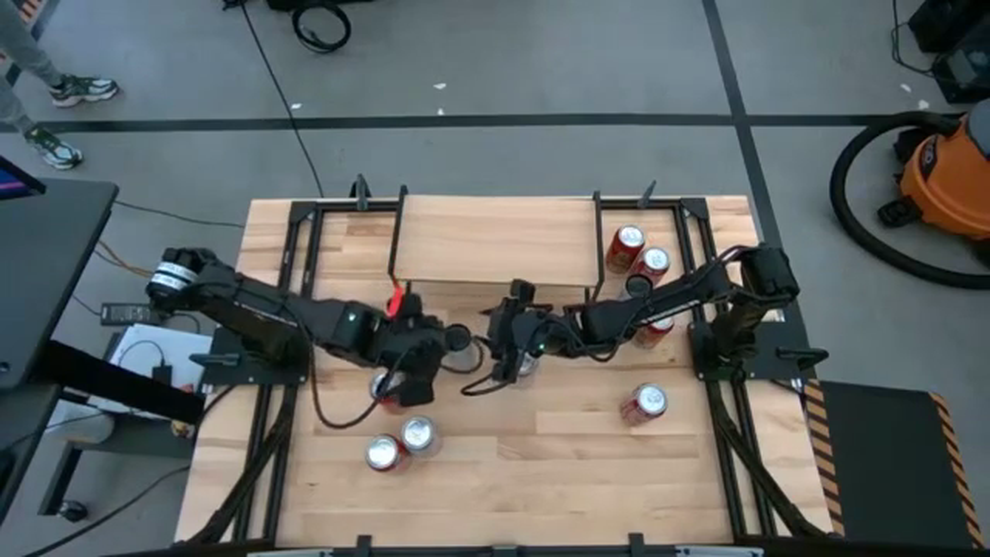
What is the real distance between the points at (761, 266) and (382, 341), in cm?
54.1
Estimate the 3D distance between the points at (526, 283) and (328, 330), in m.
0.351
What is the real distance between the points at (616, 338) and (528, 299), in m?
0.187
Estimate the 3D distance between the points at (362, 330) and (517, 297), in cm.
28.4
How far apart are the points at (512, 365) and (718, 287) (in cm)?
36.0
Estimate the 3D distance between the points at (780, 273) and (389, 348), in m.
0.549
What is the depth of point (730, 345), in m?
0.890
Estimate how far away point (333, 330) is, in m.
0.666
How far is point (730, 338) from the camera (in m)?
0.883
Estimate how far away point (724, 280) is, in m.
0.667
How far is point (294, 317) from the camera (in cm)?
66.3
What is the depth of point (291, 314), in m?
0.662
